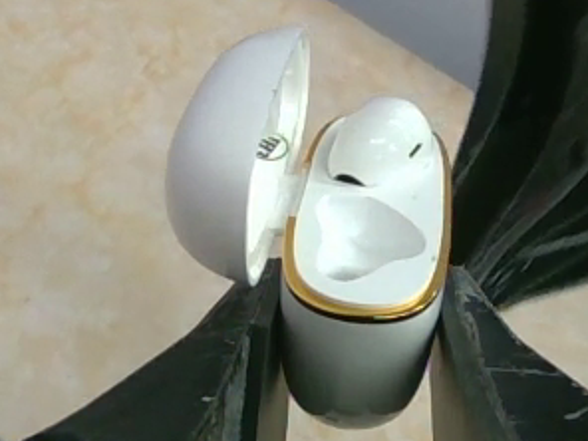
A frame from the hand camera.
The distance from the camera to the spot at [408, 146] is 13 cm.
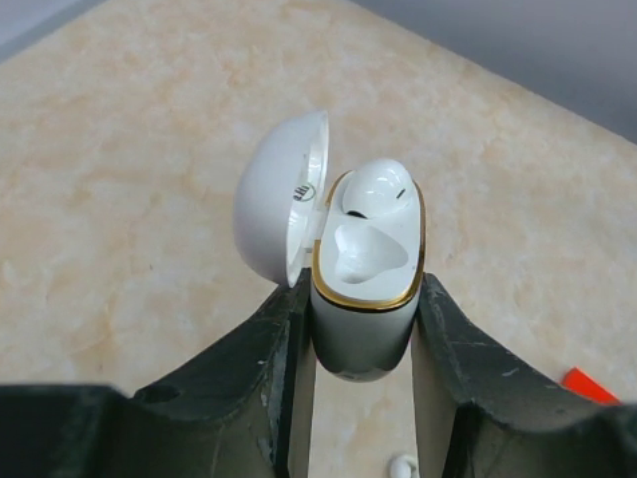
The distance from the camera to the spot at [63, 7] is 63 cm.
